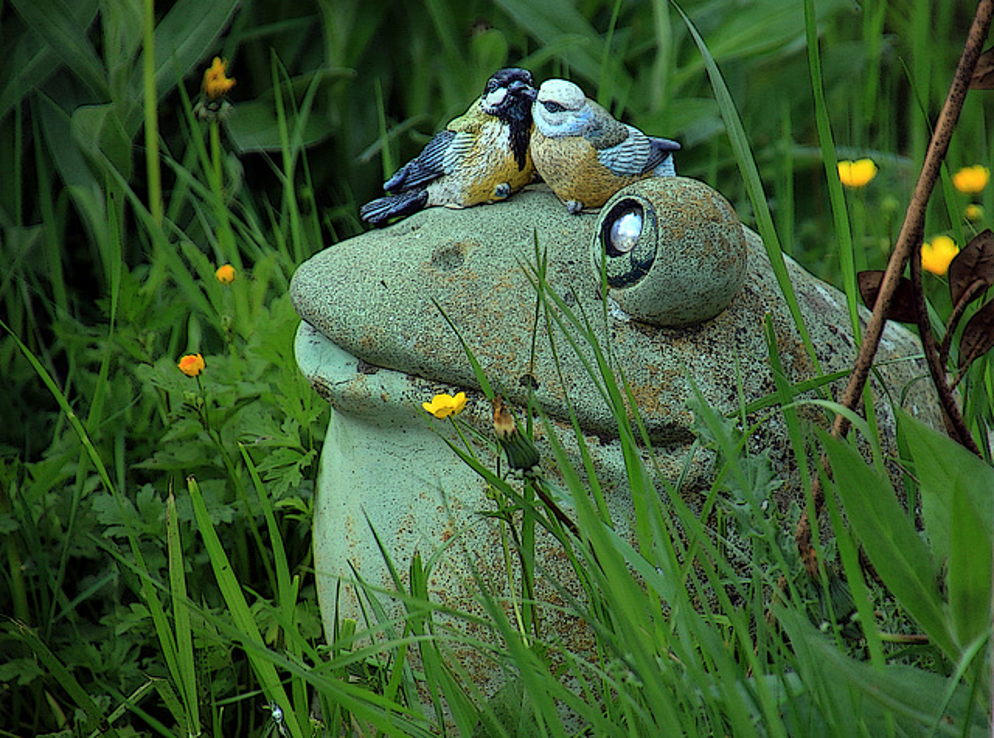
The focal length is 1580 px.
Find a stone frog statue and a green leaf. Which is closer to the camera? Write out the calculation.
Stone frog statue: at (493, 308), depth: about 87.6 cm
Green leaf: at (890, 539), depth: about 65.9 cm
Compare the depths: 65.9 < 87.6
Closer to the camera: green leaf
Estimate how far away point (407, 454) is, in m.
0.896
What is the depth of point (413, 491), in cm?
88.9
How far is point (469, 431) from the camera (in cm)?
87.5
